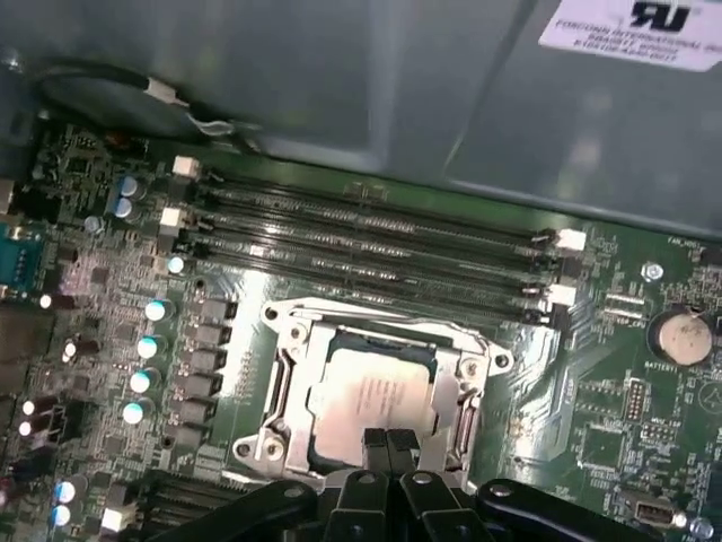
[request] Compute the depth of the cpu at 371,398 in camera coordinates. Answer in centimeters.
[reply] approximately 17.3cm
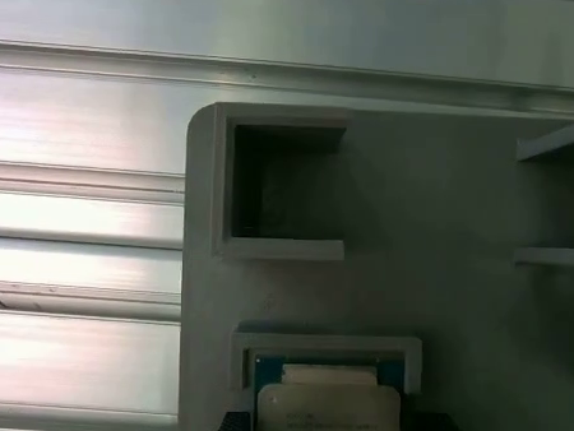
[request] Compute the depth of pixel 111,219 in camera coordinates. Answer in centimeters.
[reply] approximately 17.0cm
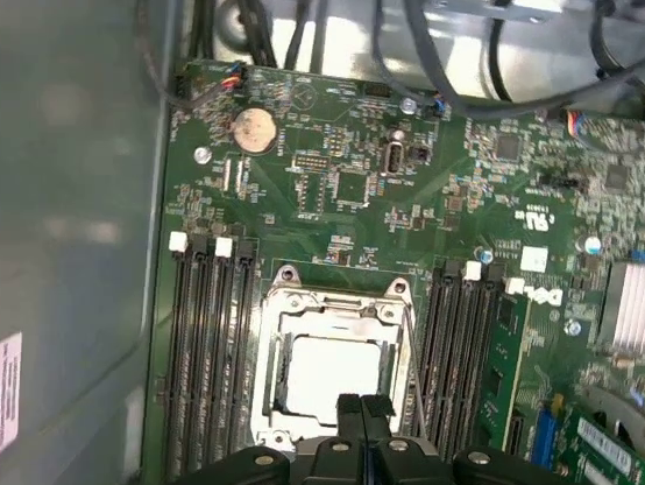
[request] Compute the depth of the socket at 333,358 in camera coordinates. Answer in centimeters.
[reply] approximately 22.6cm
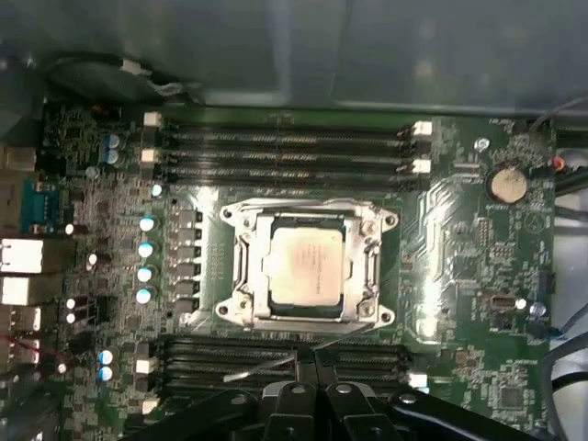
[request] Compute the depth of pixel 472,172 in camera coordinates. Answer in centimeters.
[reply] approximately 21.3cm
